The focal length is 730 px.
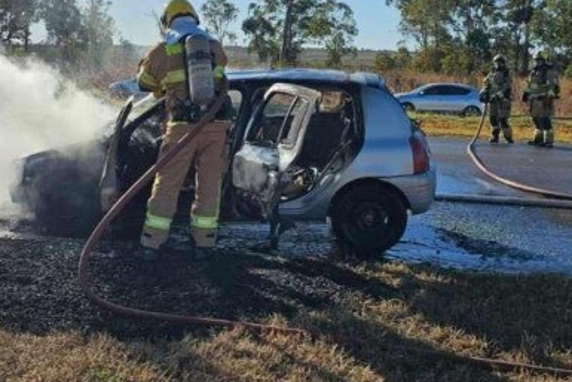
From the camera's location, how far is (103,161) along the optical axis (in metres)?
6.04

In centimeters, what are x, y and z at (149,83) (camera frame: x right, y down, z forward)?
(-98, -77, 510)

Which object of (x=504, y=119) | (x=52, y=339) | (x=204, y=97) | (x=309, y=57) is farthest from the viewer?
(x=309, y=57)

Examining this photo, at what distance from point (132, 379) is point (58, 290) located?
132cm

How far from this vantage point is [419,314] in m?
4.32

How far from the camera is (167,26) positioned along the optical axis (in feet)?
16.9

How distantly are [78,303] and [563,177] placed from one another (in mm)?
8440

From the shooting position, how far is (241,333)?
3820 millimetres

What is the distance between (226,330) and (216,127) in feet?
5.60

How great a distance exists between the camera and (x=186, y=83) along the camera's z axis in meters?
4.99

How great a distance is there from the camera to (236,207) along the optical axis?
5.78 meters

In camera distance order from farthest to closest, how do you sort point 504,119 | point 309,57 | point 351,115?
point 309,57, point 504,119, point 351,115

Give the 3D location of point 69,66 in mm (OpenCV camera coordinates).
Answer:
(-9485, -5456, 30761)

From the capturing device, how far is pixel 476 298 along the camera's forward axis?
469 cm

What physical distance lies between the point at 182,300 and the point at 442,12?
43.6 metres

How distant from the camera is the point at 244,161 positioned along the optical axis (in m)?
5.64

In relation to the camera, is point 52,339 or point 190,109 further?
point 190,109

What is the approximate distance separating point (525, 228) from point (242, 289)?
12.6ft

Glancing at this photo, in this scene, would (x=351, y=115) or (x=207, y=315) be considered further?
(x=351, y=115)

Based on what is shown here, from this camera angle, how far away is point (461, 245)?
6.56m

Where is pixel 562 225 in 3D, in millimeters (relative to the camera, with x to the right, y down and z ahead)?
(2749, 332, 7631)

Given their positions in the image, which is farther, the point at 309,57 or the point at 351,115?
the point at 309,57

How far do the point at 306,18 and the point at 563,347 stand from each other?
2914 cm
